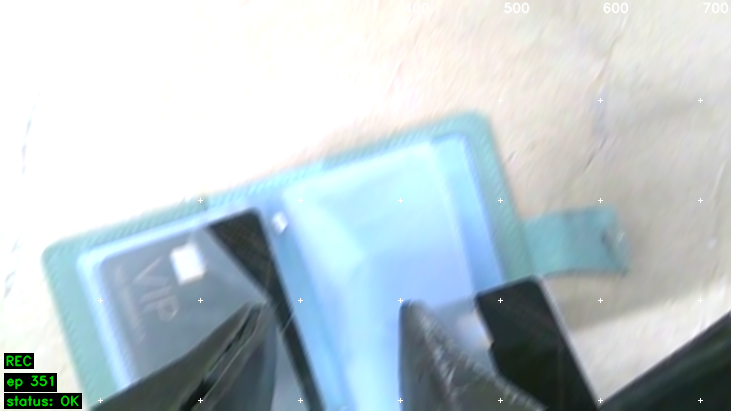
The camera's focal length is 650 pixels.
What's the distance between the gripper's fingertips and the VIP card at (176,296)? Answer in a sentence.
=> The VIP card at (176,296) lies roughly 9.6 cm from the fingertips.
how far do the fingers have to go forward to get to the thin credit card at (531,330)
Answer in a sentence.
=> The along-axis distance from the fingertips to the thin credit card at (531,330) works out to 1.4 cm.
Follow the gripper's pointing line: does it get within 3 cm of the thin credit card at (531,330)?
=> No.
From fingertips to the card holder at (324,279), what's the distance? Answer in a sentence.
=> Distance from the claw tips to the card holder at (324,279) is estimated at 6.9 cm.
